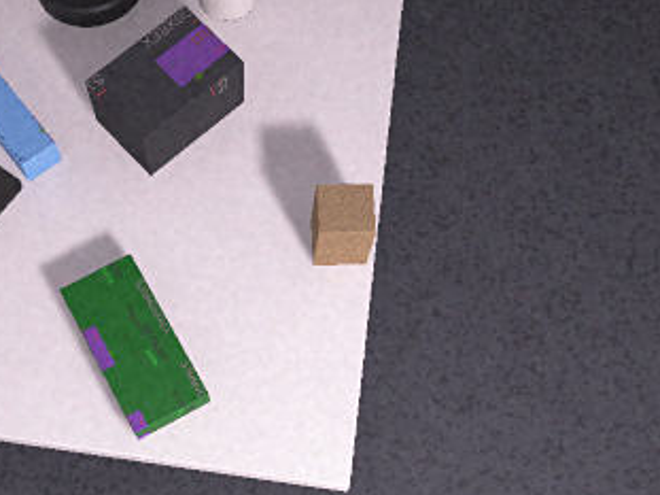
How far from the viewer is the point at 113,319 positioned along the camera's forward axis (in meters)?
0.970

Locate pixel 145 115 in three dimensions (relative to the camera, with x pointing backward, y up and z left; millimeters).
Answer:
(-1018, 146, 205)

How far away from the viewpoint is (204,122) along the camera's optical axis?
1089 mm

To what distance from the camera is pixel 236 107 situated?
1125 millimetres

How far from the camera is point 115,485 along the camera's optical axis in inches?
60.34

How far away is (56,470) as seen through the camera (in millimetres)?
1534

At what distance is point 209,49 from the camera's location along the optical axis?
41.65 inches

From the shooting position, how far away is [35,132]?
1049 mm

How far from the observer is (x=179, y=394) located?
943 mm

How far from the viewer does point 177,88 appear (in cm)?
103.5

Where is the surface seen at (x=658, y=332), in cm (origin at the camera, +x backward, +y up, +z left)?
(-173.1, -15.8, -58.6)

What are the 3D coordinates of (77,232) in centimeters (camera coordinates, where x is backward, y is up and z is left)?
(-104.6, 1.9, 29.4)
